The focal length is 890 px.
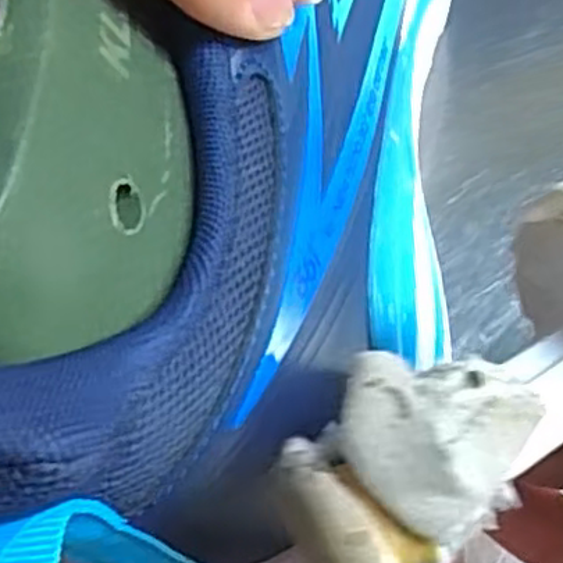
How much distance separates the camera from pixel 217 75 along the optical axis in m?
0.149

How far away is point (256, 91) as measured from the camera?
0.153 m

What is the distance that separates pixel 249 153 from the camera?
0.149 metres

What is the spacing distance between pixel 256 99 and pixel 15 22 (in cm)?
4.2

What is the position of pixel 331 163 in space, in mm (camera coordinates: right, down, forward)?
(10, -22, 169)

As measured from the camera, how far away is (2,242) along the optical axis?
114 millimetres

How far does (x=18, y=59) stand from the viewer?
122 millimetres

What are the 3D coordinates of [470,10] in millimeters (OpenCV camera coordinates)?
(60, -86, 279)

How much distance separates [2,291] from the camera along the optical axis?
0.377 feet

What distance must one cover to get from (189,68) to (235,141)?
14 millimetres

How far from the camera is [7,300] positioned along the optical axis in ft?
0.379

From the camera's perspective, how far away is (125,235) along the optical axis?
0.134 meters

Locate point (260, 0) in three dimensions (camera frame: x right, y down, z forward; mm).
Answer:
(-3, -44, 143)

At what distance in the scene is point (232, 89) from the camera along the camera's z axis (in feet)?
0.493
